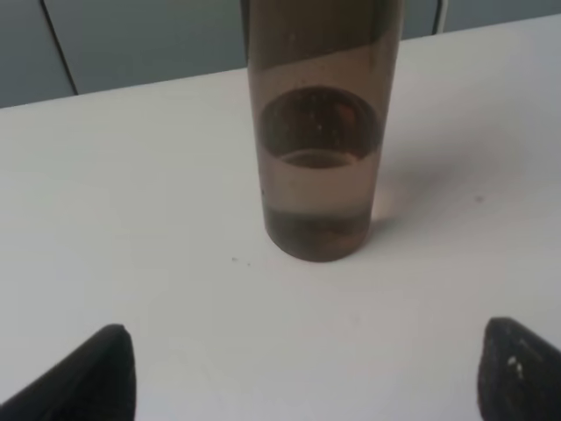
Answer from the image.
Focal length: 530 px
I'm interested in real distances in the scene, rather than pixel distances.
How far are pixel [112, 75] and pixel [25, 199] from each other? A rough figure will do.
The straight-line distance between pixel [112, 75] and pixel [25, 199] is 0.24 m.
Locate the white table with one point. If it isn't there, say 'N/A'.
[132, 220]
